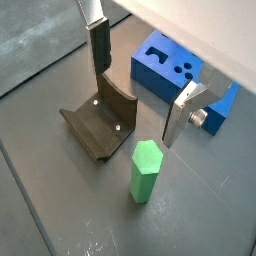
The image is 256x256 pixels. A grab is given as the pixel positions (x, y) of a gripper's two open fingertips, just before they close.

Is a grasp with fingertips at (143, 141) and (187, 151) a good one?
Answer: No

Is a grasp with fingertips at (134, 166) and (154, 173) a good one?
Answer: No

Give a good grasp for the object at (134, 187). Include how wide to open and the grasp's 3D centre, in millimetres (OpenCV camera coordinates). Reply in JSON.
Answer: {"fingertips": [[125, 161], [164, 177]], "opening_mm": 59, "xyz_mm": [28, 46, 227]}

